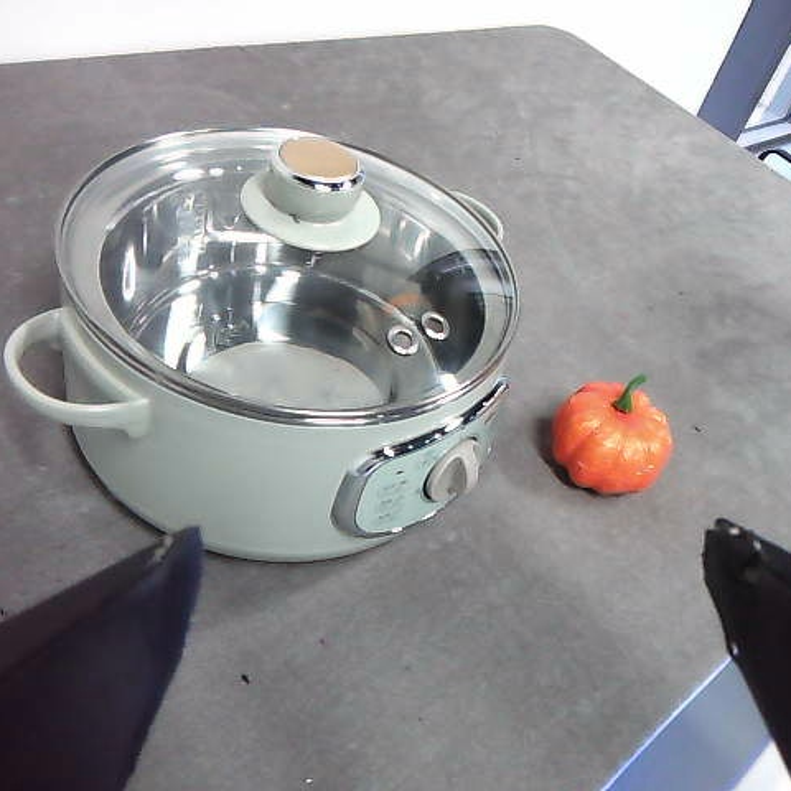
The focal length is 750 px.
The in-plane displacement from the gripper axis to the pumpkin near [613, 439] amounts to 10.5 centimetres to the right and 13.0 centimetres down.
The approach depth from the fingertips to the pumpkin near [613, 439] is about 34.3 centimetres.
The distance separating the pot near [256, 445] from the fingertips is 22.4 centimetres.
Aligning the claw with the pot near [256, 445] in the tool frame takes 9.0 centimetres to the left and 6.7 centimetres down.
